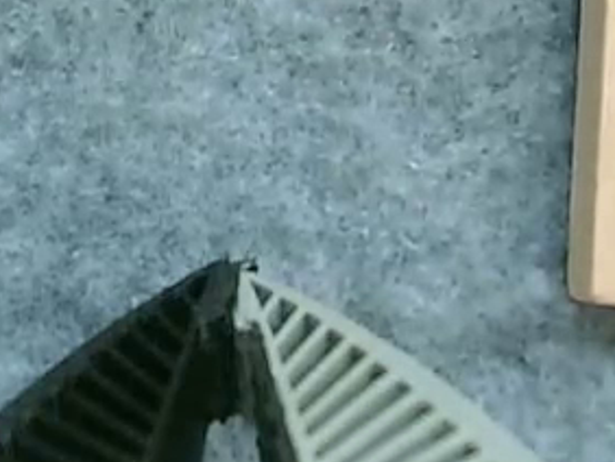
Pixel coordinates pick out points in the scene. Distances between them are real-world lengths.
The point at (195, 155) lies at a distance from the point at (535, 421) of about 0.06 m.
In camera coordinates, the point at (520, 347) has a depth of 0.14 m.
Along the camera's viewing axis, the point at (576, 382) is 0.14 m out.
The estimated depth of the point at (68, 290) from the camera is 0.13 m.
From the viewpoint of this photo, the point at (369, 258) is 0.13 m away.
